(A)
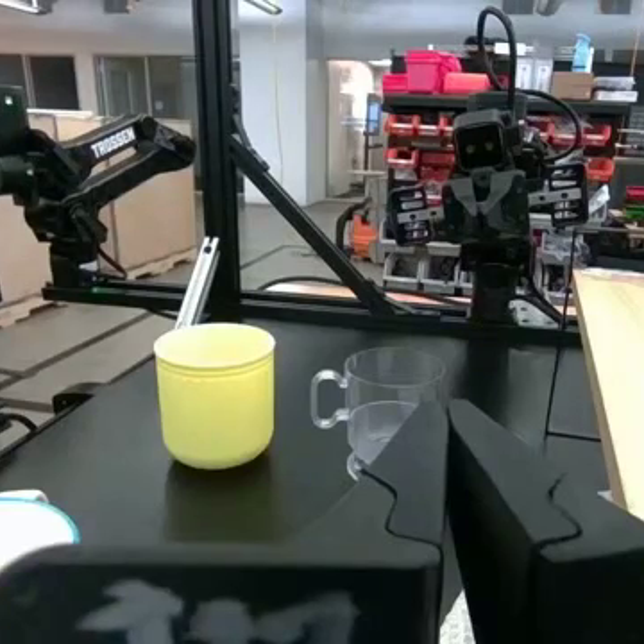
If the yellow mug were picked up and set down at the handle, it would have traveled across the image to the right.
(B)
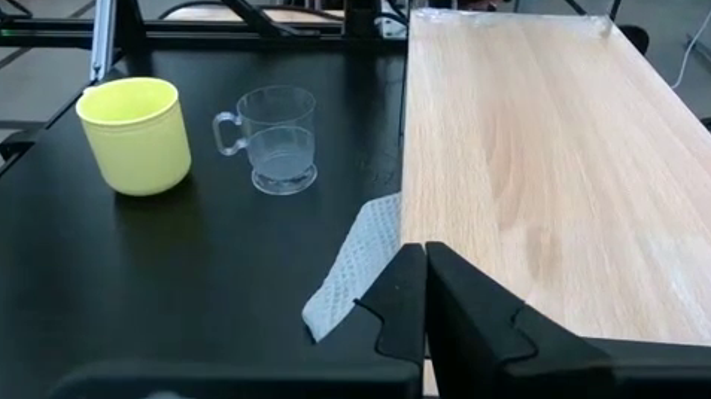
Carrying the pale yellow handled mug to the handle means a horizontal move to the right in the frame.
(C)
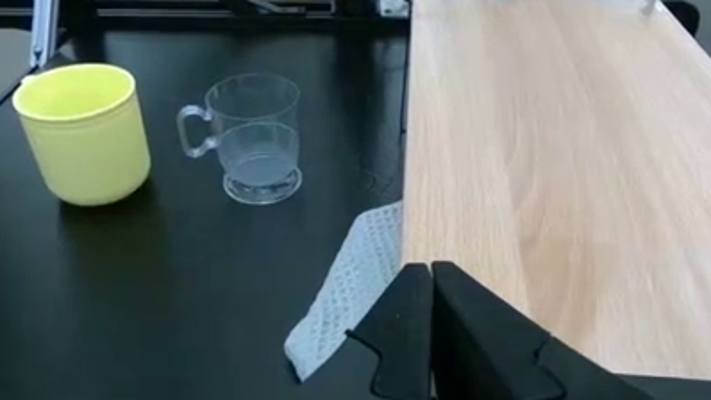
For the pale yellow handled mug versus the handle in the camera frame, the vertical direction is down.
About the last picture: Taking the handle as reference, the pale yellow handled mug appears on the left side in the photo.
